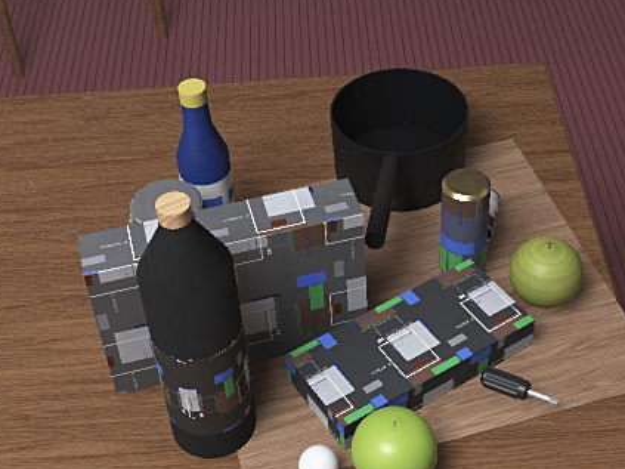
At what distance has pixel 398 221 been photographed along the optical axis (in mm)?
1400

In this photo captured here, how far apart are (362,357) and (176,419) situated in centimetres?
20.2

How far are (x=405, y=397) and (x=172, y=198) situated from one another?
1.122 feet

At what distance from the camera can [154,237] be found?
1005 mm

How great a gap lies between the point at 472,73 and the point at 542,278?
0.464m

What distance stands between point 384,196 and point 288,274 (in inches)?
6.45

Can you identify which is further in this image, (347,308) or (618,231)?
(618,231)

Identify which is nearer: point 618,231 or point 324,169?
point 324,169

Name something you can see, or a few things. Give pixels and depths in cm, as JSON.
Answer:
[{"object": "bottle", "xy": [197, 332], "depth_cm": 103.4}, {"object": "box", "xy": [410, 349], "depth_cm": 120.0}, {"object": "pot", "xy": [398, 126], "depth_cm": 152.4}]

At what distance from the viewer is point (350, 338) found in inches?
47.88

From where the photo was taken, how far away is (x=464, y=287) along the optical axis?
1258 mm

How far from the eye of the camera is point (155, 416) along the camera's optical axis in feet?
3.981

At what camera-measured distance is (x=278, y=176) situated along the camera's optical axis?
147.5cm

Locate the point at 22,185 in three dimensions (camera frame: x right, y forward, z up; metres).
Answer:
(-0.376, 1.491, 0.063)

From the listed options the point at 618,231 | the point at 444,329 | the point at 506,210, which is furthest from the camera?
the point at 618,231

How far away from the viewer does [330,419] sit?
3.817 feet

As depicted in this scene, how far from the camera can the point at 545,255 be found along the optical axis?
1.243 metres

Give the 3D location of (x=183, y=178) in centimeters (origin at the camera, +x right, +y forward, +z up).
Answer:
(-14.5, 129.7, 6.3)
